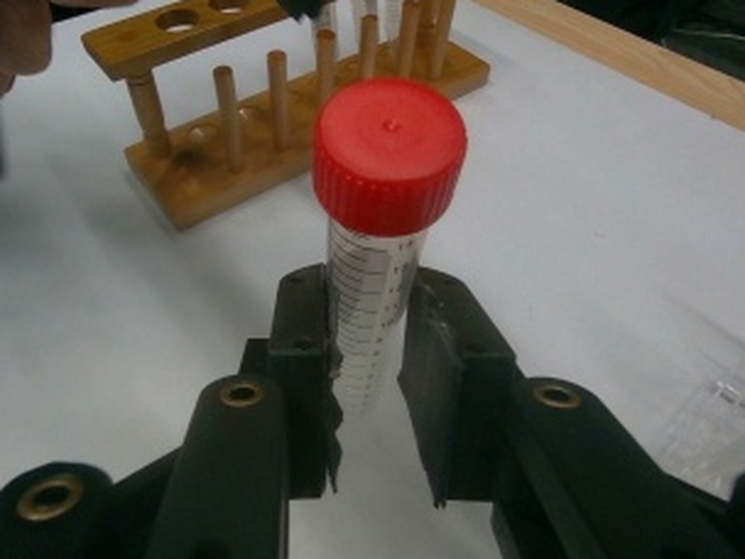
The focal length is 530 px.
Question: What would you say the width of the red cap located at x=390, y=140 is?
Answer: 16 mm.

